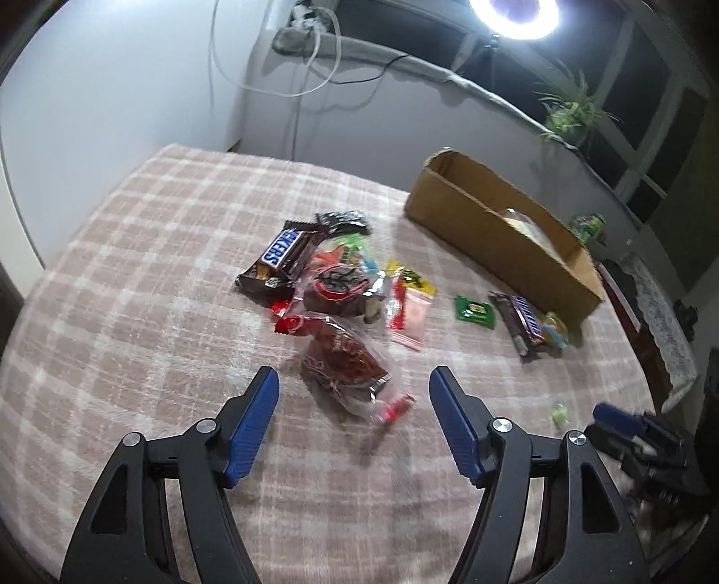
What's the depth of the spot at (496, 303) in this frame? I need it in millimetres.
245 mm or so.
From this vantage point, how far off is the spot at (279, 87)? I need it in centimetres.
Around 50.5 cm.
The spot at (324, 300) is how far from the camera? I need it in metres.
Around 0.159 m.
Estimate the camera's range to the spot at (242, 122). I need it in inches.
Depth: 22.2 in.
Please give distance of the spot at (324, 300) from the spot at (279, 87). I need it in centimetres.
Straight line: 63.7 cm.
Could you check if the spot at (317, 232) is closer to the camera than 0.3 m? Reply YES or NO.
YES.
